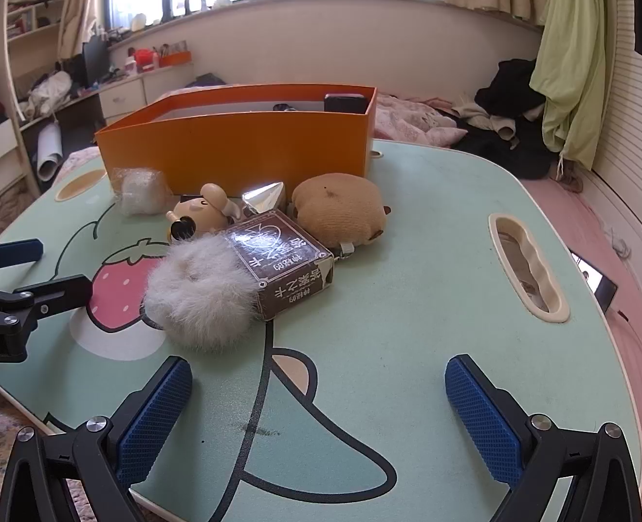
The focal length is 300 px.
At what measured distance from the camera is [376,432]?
9.3 cm

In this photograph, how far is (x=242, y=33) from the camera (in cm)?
117.3

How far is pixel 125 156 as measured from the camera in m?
0.20

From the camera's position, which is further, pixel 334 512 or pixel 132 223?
pixel 132 223

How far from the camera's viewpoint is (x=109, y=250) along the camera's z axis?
174 millimetres

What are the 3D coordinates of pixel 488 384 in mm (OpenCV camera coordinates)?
(54, 39, 79)

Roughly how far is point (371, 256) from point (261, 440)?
0.365 ft

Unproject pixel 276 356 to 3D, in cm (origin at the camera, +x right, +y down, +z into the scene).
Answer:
(-1.9, 3.9, 11.9)

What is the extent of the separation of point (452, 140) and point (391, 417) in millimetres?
890

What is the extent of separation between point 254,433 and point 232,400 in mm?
16

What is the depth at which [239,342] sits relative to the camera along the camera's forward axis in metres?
0.12

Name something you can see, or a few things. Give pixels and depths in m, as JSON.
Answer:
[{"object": "white fluffy scrunchie", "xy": [200, 299], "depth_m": 0.107}, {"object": "brown plush", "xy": [338, 206], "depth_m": 0.154}, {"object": "dark card box", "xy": [282, 260], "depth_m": 0.132}, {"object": "small cartoon figurine", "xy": [200, 215], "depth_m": 0.150}]

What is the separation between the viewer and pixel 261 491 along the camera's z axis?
0.250 ft

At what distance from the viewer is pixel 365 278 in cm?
15.3

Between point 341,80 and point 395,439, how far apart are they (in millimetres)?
1498

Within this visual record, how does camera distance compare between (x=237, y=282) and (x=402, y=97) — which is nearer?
(x=237, y=282)

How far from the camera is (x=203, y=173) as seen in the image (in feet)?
0.68

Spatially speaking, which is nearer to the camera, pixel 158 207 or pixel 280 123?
pixel 280 123
